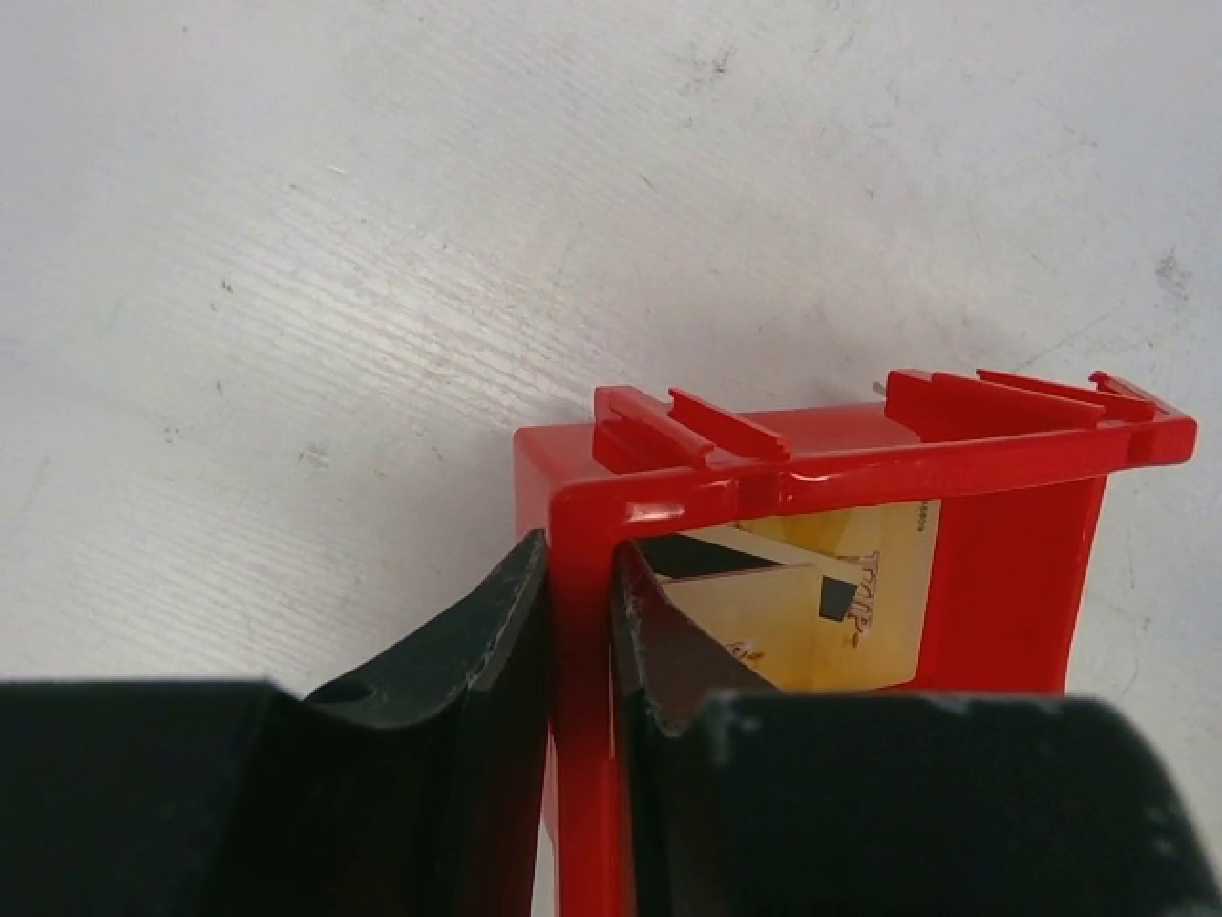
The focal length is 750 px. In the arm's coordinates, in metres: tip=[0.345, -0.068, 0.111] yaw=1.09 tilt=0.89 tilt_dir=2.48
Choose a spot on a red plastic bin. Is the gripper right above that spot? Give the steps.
Red plastic bin: pixel (1016, 453)
Where the gripper would land: (581, 553)
Gap right in the picture ≈ 0.081 m
Gap up in the picture ≈ 0.021 m
Picture right, in the arm's axes = (cos(yaw), sin(yaw)) = (cos(1.09), sin(1.09)) = (0.462, 0.887)
Picture up, in the arm's axes = (-sin(yaw), cos(yaw)) = (-0.887, 0.462)
Move = gap right × picture right + gap up × picture up = 0.081 × (0.462, 0.887) + 0.021 × (-0.887, 0.462) = (0.019, 0.082) m
Goal = tip + move = (0.345, -0.068) + (0.019, 0.082) = (0.364, 0.014) m
Length of the move = √(0.019² + 0.082²) = 0.084 m
Lined up (within 0.02 m)? 0.084 ≥ 0.02, so no
